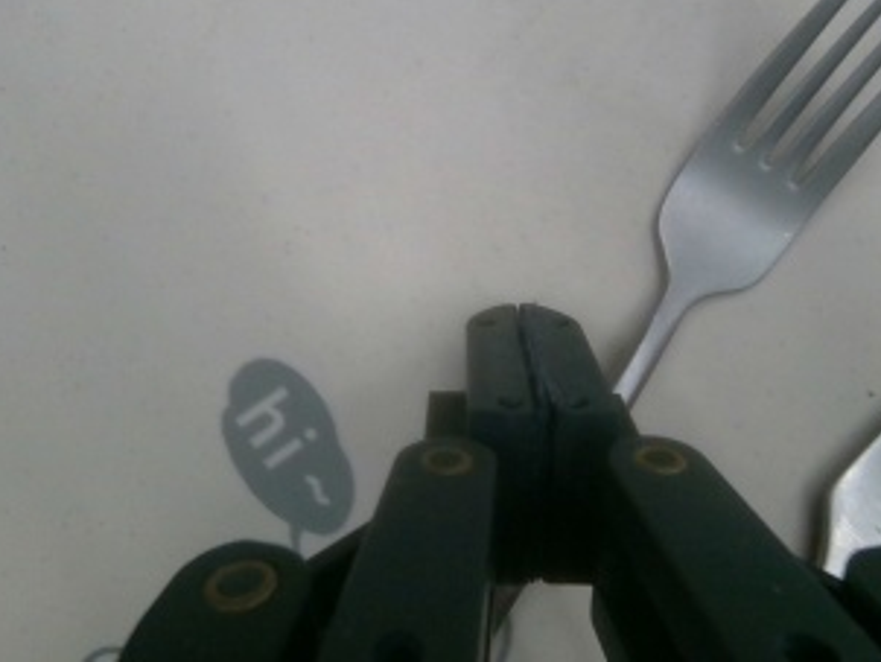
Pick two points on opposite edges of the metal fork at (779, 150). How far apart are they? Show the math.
Real span ≈ 2.4 cm
Edges: (728, 108), (830, 191)
Span in the image = √((830 - 728)² + (191 - 108)²) = 132 px
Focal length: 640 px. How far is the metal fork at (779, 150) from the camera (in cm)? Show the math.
Distance = focal length · real span / span in the image = 640 · 2.4 / 132 = 11.6 cm
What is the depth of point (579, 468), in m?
0.07
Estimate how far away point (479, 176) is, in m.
0.12
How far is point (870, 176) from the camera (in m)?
0.12
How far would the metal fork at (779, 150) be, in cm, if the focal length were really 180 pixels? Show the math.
Distance = focal length · real span / span in the image = 180 · 2.4 / 132 = 3.3 cm
